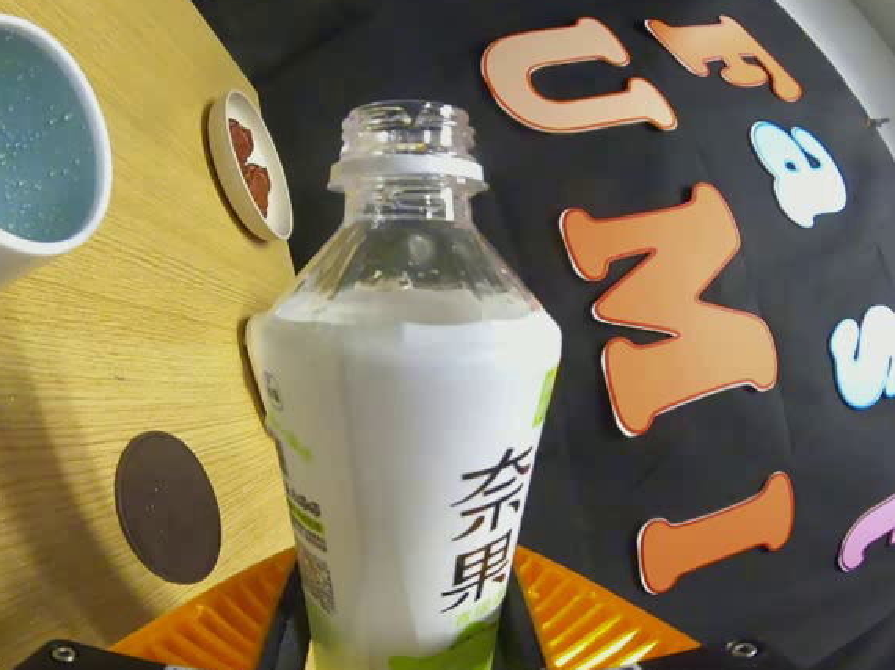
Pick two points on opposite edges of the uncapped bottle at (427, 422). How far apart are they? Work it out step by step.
True span ≈ 5.2 cm
Opposite edges: (276, 454), (550, 397)
Span in pixels = √((550 - 276)² + (454 - 397)²) = 280 px
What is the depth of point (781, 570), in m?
0.568
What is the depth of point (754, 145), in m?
0.632
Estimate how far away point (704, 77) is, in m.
0.651
